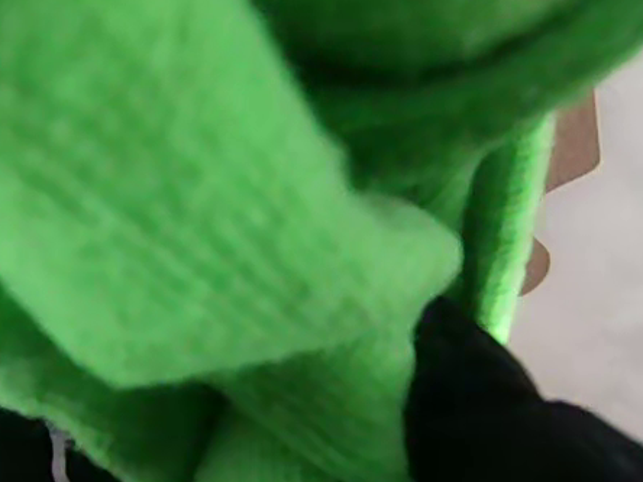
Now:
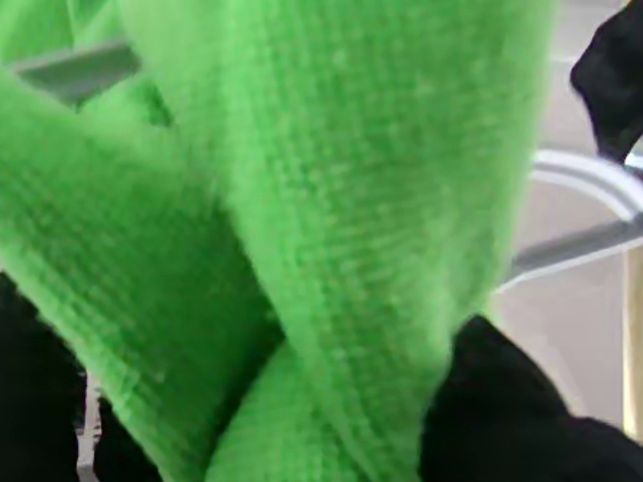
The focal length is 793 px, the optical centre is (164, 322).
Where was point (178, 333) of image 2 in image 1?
moved
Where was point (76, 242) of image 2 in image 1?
moved
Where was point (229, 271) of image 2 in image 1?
moved
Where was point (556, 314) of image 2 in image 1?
out of view
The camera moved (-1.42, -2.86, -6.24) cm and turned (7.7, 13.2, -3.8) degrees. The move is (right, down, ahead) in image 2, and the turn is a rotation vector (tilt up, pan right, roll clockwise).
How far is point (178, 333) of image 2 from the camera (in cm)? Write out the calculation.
Same point in image 1: it moved, so can't triangulate
Estimated depth ~ 8.4 cm
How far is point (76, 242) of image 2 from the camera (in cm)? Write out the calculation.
Same point in image 1: it moved, so can't triangulate
Estimated depth ~ 7.9 cm
